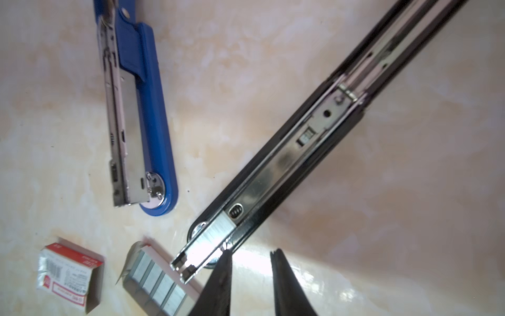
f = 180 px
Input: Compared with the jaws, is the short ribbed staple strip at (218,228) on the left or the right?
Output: left
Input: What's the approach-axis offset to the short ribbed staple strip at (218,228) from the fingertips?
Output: Looks like 14 mm.
